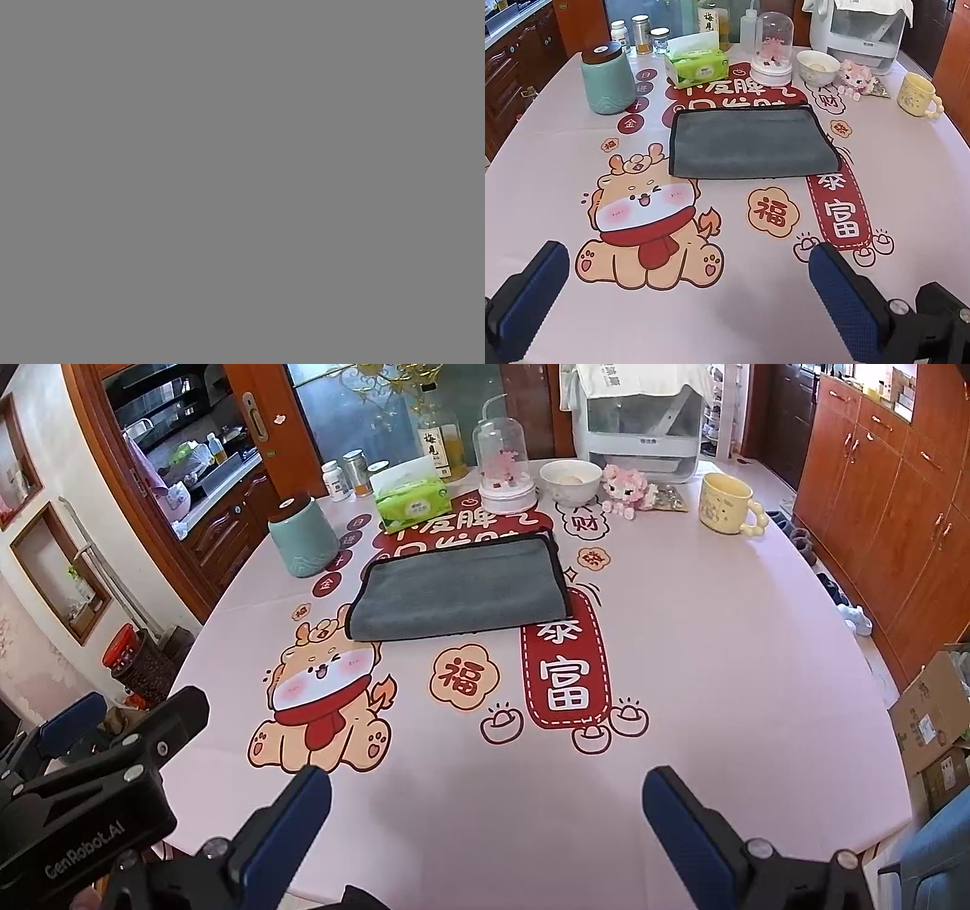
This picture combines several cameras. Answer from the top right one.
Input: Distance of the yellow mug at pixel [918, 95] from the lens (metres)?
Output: About 0.51 m.
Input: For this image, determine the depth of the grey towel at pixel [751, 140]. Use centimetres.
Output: About 51 cm.
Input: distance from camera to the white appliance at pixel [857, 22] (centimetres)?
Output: About 60 cm.
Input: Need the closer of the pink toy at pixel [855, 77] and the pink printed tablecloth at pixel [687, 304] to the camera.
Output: The pink printed tablecloth.
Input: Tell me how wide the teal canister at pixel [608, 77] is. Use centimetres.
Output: About 11 cm.
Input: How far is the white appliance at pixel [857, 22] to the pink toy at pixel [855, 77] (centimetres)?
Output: About 18 cm.
